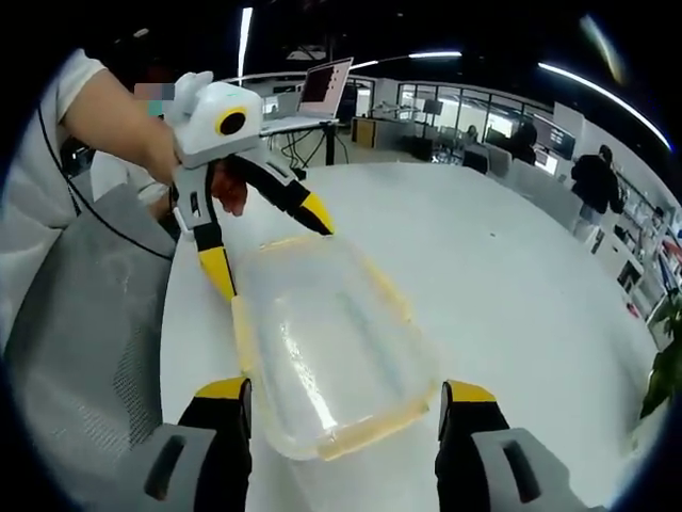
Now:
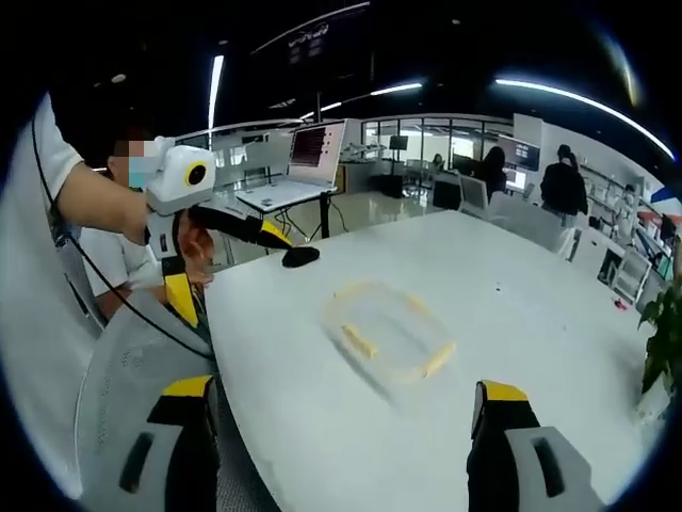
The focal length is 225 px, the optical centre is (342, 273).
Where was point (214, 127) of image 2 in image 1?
[244, 75]
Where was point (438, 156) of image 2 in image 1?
[472, 127]
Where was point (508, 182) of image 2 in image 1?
[538, 164]
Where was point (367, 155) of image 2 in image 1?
[400, 115]
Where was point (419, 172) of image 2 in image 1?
[451, 140]
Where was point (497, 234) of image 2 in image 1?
[510, 196]
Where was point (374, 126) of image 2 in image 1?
[411, 89]
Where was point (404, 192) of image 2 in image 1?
[433, 157]
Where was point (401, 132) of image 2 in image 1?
[438, 99]
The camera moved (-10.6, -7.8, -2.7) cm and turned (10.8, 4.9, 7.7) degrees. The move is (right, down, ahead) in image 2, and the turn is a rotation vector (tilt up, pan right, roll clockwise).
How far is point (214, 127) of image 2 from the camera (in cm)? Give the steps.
Same point in image 1: (244, 75)
Lens distortion: too large to triangulate
Depth by eye ~ 433.5 cm
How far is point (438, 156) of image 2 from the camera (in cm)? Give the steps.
Same point in image 1: (472, 127)
Lens distortion: too large to triangulate
Depth by eye ~ 466.3 cm
